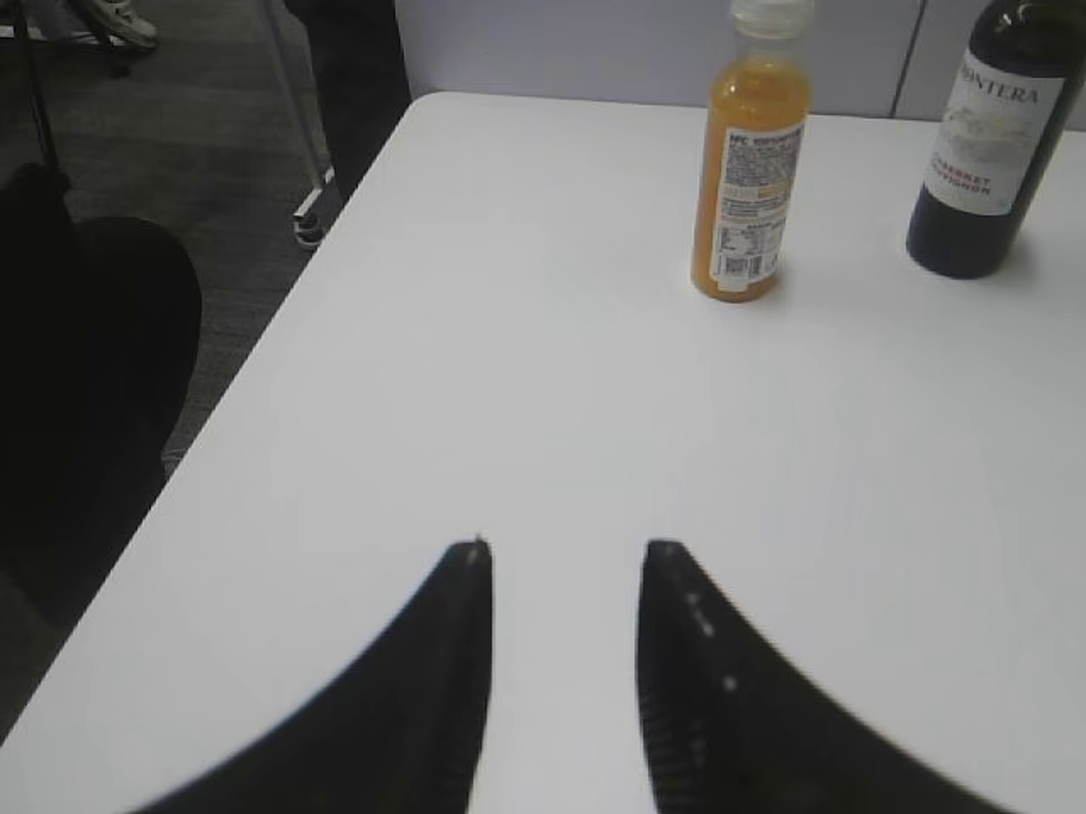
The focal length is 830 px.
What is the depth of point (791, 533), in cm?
40.0
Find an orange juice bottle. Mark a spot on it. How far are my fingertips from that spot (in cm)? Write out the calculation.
Where the fingertips would meet: pixel (563, 608), depth: about 12.0 cm
Orange juice bottle: pixel (747, 172), depth: about 44.9 cm
Forward = object depth - fingertip depth = 44.9 - 12.0 = 32.9 cm
Right of the fingertips: about 10.5 cm
Down from the fingertips: about -14.6 cm
Total distance = sqrt(forward^2 + right^2 + down^2) = sqrt(32.9^2 + 10.5^2 + (-14.6)^2) = 37.5 cm
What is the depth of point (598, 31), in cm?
64.7
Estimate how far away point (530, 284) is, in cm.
53.4
